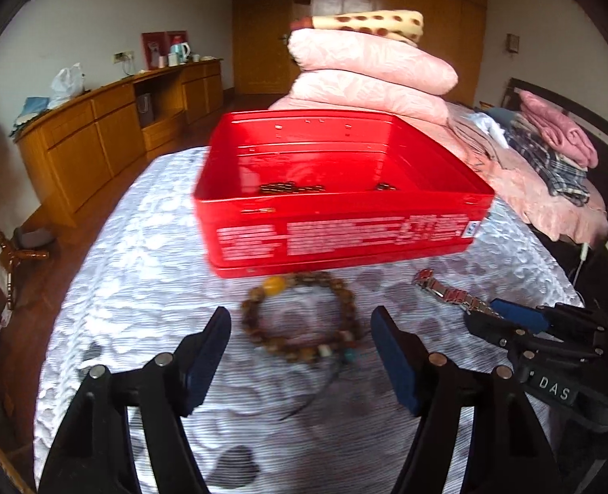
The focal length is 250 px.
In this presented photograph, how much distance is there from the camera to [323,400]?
0.386 feet

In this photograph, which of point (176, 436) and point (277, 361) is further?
point (277, 361)

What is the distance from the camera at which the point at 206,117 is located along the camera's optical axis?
7.237 feet

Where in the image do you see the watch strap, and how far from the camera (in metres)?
(449, 294), 0.165 metres

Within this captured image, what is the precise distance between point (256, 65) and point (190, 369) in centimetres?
414.0

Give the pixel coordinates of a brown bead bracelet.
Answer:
(300, 316)

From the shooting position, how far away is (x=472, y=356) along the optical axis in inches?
5.21

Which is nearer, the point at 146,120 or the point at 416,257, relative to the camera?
the point at 416,257

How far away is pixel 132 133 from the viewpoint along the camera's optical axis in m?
1.250

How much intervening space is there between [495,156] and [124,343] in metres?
1.021

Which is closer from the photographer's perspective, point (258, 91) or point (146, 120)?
point (146, 120)

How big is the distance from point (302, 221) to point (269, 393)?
10.2 centimetres

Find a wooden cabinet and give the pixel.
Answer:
(98,138)

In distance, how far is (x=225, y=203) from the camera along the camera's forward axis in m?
0.132

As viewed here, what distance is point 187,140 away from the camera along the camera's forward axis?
1.749m

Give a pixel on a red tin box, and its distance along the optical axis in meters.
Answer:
(340, 195), 0.141 meters

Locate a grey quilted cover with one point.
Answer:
(139, 267)

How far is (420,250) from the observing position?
19.1 centimetres

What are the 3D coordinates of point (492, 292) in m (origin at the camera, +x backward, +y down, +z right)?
(-0.172, 0.040, 0.169)

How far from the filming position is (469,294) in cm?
17.2

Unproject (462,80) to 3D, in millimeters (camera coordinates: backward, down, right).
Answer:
(-2224, -2223, 2114)

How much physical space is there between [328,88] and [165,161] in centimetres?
70.8
